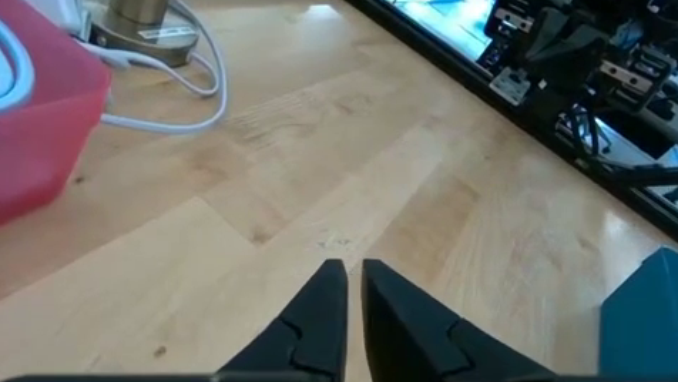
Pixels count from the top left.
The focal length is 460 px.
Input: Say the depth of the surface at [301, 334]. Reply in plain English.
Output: The camera depth at the surface at [301, 334] is 69mm.
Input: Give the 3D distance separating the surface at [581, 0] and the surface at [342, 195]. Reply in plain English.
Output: The direct distance between the surface at [581, 0] and the surface at [342, 195] works out to 339mm.
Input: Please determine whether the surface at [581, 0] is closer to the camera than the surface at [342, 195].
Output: Nope
